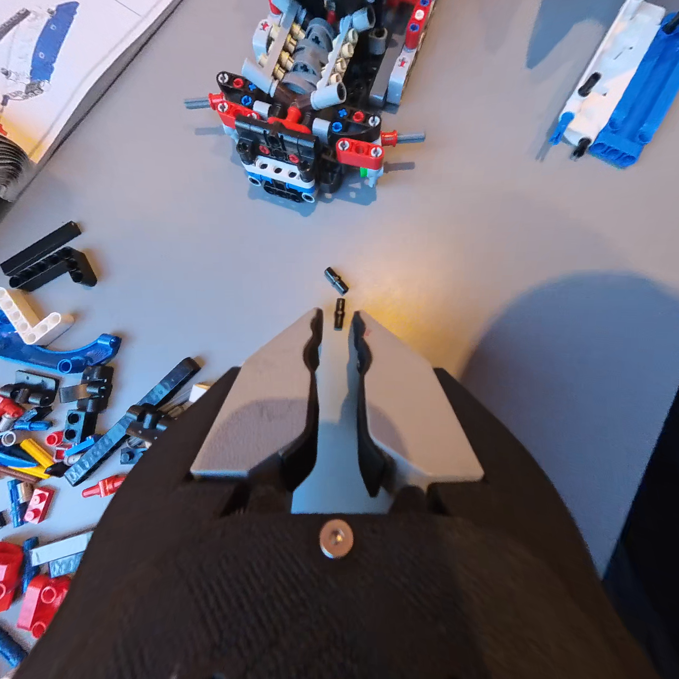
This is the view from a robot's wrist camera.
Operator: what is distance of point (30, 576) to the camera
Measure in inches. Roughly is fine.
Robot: 6
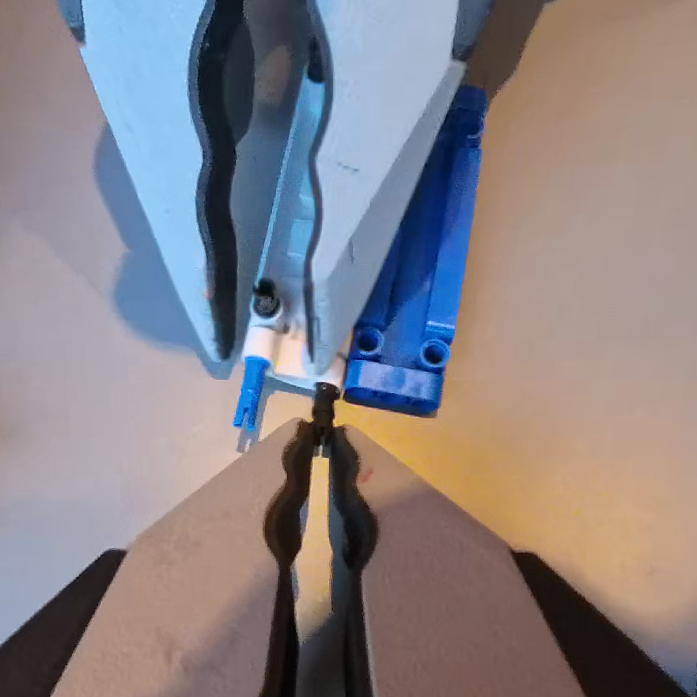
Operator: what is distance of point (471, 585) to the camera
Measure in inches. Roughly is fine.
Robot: 3
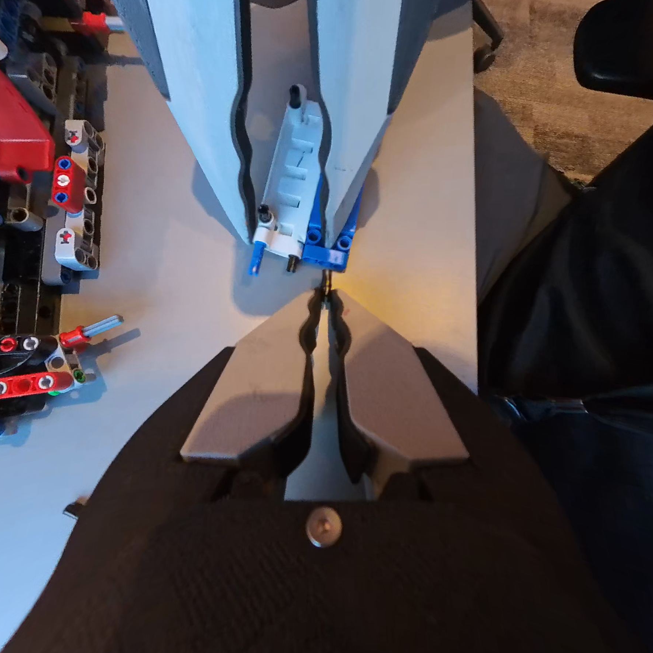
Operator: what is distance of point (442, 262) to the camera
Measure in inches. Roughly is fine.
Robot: 6
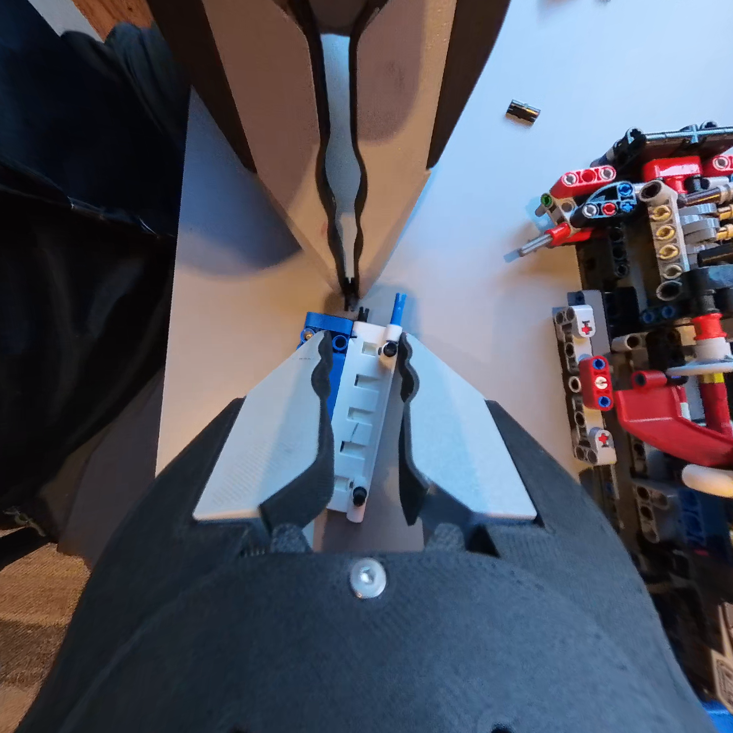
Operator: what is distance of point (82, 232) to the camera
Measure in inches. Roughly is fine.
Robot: 7
